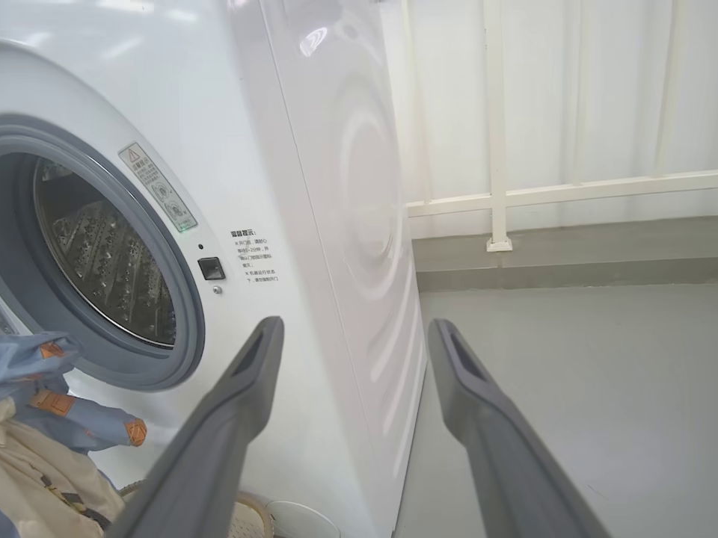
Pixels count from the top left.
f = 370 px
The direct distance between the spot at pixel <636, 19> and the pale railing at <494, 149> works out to 40.2 centimeters.
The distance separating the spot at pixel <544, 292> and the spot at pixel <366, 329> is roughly 77.6 centimeters.
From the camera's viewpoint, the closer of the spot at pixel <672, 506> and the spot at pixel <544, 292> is the spot at pixel <672, 506>.
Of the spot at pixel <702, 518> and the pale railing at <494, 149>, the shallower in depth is the spot at pixel <702, 518>.
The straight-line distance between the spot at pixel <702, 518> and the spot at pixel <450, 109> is 102.1 centimeters.
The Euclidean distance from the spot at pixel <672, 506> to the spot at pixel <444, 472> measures 31.4 centimeters.
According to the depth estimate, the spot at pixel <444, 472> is 59.7 centimeters from the camera.
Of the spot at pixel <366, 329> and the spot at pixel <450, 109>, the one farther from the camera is the spot at pixel <450, 109>.
